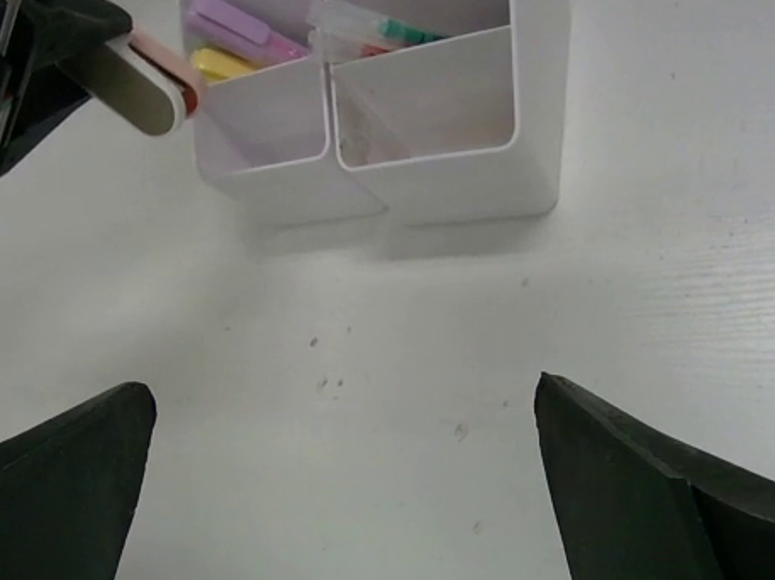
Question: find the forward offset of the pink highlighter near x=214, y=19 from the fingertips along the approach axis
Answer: 27 centimeters

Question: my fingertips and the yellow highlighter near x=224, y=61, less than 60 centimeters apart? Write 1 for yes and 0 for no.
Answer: 1

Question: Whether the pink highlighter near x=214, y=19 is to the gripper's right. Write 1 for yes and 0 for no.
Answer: 0

